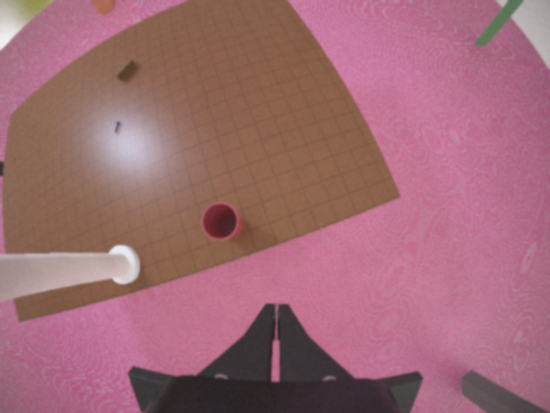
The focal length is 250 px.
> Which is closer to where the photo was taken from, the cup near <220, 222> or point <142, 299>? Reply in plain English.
Of the two, the cup near <220, 222> and point <142, 299>, the one nearest the camera is the cup near <220, 222>.
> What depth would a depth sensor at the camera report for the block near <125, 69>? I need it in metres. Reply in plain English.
The range from the camera to the block near <125, 69> is 0.58 meters.
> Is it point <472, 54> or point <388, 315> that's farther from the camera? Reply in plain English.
In terms of distance to the camera, between point <472, 54> and point <388, 315> the larger belongs to point <472, 54>.
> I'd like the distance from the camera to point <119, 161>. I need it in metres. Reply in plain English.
From the lens, point <119, 161> is about 0.56 meters away.
